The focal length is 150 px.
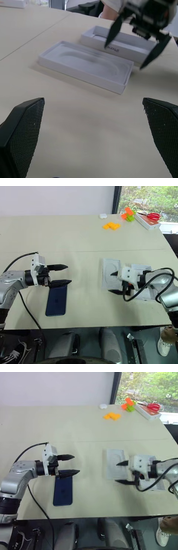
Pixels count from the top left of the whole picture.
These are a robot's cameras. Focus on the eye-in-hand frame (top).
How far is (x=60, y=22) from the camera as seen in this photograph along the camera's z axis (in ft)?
1.581

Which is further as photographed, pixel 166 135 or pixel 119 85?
pixel 119 85

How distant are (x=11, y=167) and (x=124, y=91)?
0.220 meters

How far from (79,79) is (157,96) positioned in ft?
0.457

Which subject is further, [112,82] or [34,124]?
[112,82]

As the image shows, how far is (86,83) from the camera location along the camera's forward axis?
257 mm

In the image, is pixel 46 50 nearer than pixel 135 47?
Yes

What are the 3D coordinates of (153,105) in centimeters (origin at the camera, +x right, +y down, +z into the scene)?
(3.9, 1.0, 9.2)

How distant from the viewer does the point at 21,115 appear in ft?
0.223

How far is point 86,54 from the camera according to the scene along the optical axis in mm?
335

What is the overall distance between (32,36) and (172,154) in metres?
0.387

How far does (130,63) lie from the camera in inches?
13.06

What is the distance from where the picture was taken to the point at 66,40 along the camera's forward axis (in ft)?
1.230

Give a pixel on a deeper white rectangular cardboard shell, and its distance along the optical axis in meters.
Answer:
(125, 42), 0.409 meters

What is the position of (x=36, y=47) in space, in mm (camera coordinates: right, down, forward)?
(-118, -92, 321)

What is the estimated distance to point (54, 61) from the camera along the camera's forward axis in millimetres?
261

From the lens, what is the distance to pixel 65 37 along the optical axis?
0.389 metres

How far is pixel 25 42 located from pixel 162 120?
342mm
